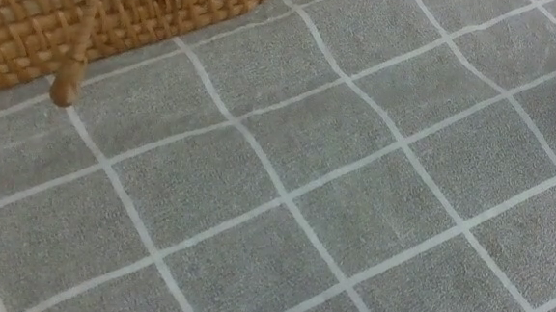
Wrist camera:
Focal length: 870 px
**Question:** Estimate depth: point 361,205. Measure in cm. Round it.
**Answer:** 31cm

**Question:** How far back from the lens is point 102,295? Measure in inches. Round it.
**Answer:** 11in

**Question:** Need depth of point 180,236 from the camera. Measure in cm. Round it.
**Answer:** 30cm

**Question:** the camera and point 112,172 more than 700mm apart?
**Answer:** No

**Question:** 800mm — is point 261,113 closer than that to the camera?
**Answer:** Yes

